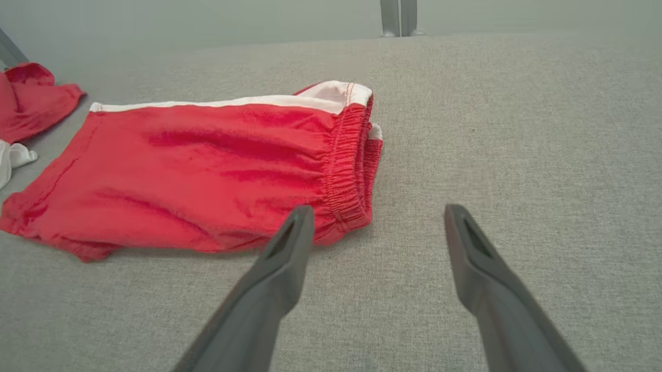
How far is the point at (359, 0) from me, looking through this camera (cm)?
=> Around 67.0 centimeters
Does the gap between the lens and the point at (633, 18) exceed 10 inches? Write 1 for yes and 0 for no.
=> 1
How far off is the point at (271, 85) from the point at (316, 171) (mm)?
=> Around 200 millimeters
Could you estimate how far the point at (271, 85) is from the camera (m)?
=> Around 0.377 meters
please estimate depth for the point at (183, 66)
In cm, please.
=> Around 45.7 centimeters
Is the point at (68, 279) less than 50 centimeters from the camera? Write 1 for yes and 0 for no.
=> 1
